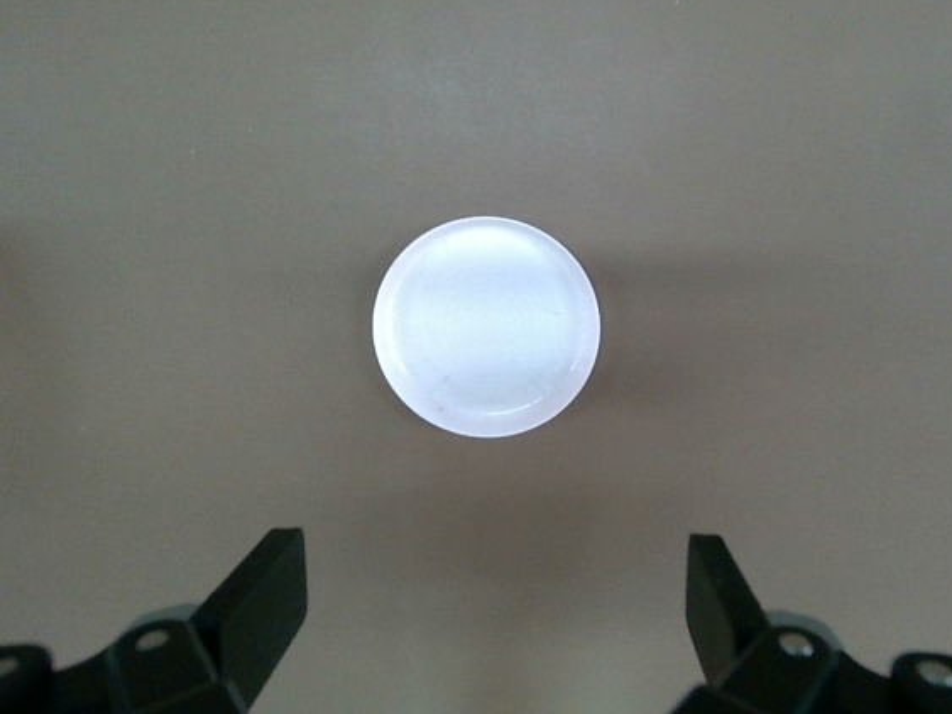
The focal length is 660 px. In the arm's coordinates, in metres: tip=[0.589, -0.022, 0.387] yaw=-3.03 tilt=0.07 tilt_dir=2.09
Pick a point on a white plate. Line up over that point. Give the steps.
White plate: pixel (486, 317)
Where the gripper would land: (515, 300)
Offset right in the picture ≈ -0.024 m
Offset up in the picture ≈ -0.014 m
Picture right, in the arm's axes = (cos(yaw), sin(yaw)) = (cos(-3.03), sin(-3.03)) = (-0.994, -0.111)
Picture up, in the arm's axes = (-sin(yaw), cos(yaw)) = (0.111, -0.994)
Move = offset right × picture right + offset up × picture up = -0.024 × (-0.994, -0.111) + (-0.014) × (0.111, -0.994) = (0.022, 0.017) m
Target = tip + move = (0.589, -0.022) + (0.022, 0.017) = (0.611, -0.005) m
Distance to move = √(0.022² + 0.017²) = 0.028 m
Lined up before moving (within 0.02 m)? 0.028 ≥ 0.02, so no
